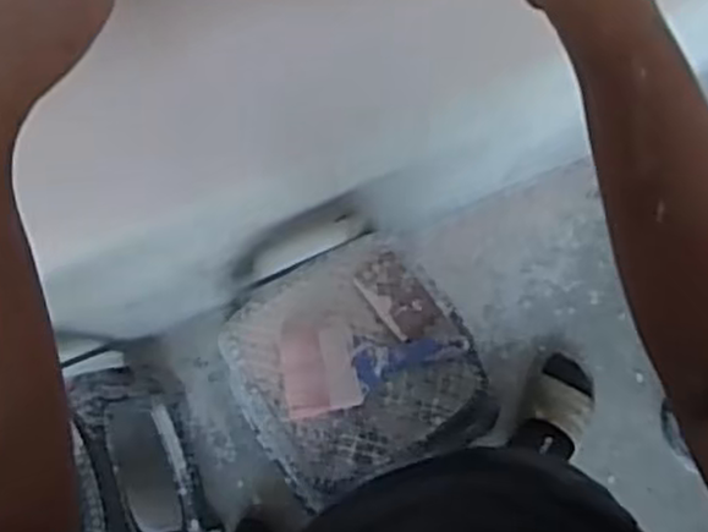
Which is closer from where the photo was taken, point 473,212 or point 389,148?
point 389,148

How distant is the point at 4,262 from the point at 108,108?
76.3 cm

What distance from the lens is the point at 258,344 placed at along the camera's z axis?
1.135 m

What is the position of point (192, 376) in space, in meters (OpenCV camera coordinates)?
(-0.296, 0.202, 1.634)

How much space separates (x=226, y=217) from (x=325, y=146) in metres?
0.164

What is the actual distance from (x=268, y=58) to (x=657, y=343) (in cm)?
74.9

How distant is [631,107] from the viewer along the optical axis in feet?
1.328

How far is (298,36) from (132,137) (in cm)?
24.4

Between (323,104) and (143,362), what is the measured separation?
0.713 metres

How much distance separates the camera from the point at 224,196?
1188 mm

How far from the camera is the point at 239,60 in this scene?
1.108 m

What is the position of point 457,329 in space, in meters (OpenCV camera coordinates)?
(0.129, 0.079, 1.125)

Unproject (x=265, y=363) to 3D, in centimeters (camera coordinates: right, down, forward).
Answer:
(-11.0, 12.3, 112.3)

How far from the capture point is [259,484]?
1.580m

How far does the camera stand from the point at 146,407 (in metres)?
1.467

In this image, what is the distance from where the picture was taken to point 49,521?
0.424m

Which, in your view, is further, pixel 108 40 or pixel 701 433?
pixel 108 40

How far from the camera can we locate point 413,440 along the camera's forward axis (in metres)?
1.127

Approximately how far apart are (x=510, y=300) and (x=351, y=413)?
0.590 metres

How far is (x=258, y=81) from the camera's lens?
3.682 feet

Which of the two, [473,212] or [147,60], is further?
[473,212]

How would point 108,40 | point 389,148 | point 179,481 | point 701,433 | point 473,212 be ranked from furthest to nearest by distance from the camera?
point 473,212 > point 179,481 > point 389,148 > point 108,40 > point 701,433

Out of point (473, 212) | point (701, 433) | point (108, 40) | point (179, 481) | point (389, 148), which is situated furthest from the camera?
point (473, 212)
